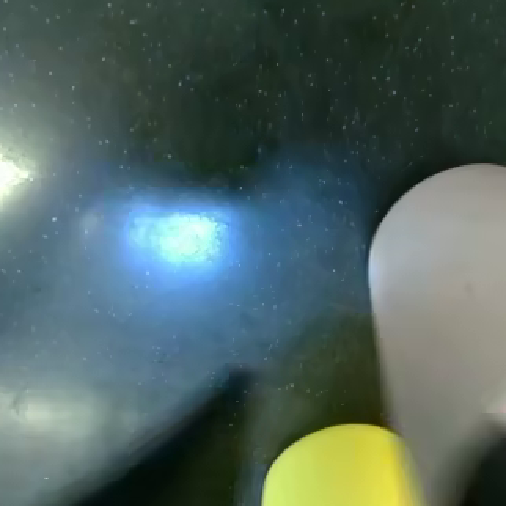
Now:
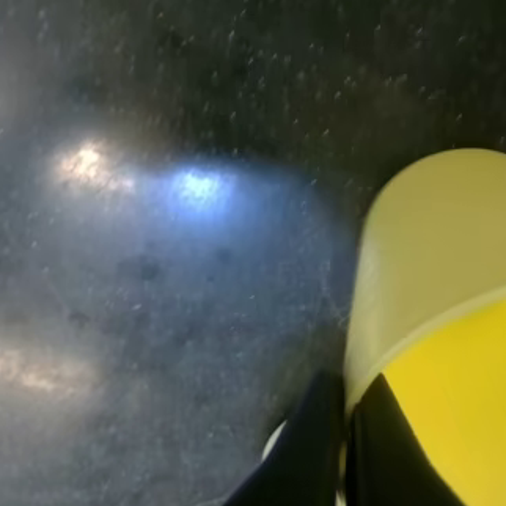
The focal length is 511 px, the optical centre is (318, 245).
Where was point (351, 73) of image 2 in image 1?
[252, 384]
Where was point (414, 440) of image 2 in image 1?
on the gripper
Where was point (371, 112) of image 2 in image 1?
[273, 406]
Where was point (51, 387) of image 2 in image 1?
out of view
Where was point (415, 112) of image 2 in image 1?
[311, 402]
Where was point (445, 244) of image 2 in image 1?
out of view
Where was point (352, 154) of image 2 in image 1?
[259, 435]
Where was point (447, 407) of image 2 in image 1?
out of view
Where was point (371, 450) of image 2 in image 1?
on the gripper
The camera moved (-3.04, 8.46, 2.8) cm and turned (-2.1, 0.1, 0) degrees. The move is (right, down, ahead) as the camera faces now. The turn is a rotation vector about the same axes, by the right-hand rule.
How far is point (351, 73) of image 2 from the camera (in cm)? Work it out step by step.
Match in image 1: (252, 384)
Lens distortion: small
With the camera's turn undone = (252, 384) rotated by (2.1, -0.1, 0) degrees = (252, 364)
Parallax in y = 364 - 73 = 291 px
Pixels from centre = 364 - 245 = 119 px
Depth = (focal length * move down - pixels from centre * move ahead) / parallax = (511 * 8.46 - 119 * 2.8) / 291 = (4323.06 - 333.2) / 291 = 3989.86 / 291 = 13.7 cm
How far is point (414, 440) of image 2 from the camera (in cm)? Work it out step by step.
Match in image 1: it moves with the camera, so can't triangulate
Estimated depth: about 7.3 cm
